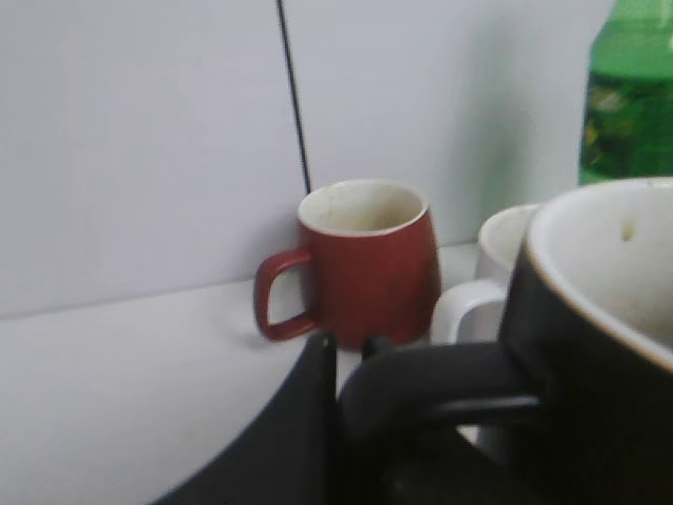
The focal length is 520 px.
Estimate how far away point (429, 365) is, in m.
0.074
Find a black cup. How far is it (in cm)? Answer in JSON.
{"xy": [599, 348], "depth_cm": 6.4}
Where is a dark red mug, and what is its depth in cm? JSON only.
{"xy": [363, 262], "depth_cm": 28.0}
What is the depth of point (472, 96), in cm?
37.0
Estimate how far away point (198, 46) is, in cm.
32.3
